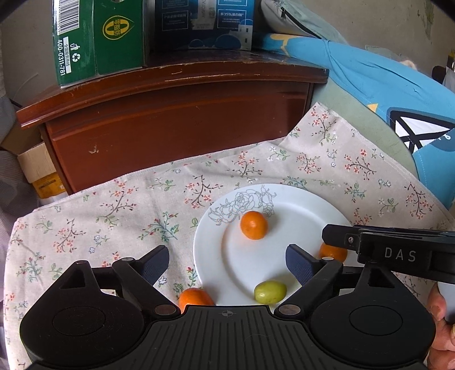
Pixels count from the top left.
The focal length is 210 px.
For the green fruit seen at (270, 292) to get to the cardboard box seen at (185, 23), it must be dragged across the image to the left.
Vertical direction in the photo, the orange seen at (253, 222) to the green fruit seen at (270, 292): down.
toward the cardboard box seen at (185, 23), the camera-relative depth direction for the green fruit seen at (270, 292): farther
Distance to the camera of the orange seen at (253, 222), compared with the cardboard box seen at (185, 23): closer.
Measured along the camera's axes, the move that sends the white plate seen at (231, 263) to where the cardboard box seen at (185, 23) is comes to 0.103 metres left, 0.477 metres up and 0.148 metres forward.
